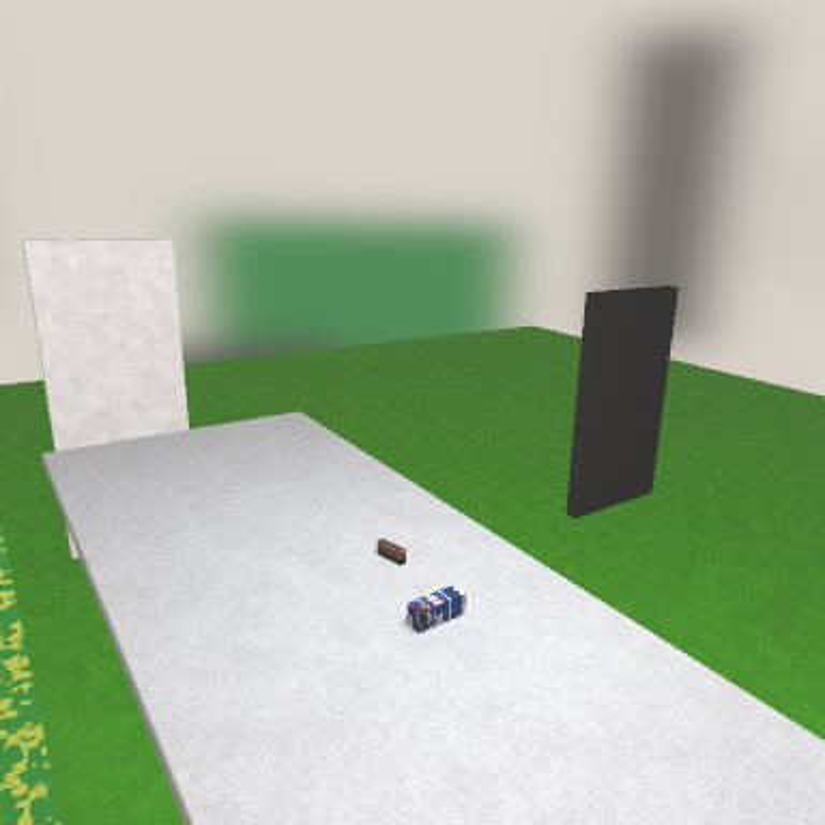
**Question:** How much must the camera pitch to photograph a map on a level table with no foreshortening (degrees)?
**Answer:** 72

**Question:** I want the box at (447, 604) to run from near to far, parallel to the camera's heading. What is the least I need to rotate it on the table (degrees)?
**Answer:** 55

